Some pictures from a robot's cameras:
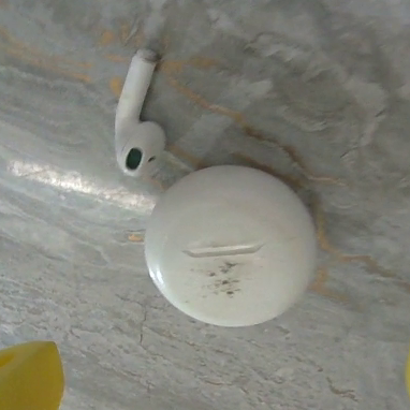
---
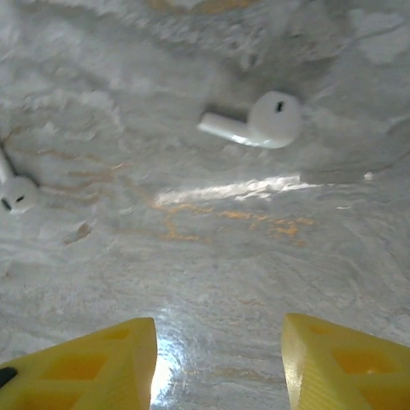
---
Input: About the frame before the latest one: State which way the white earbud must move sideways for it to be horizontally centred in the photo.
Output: Right
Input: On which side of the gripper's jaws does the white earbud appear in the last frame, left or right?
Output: Right
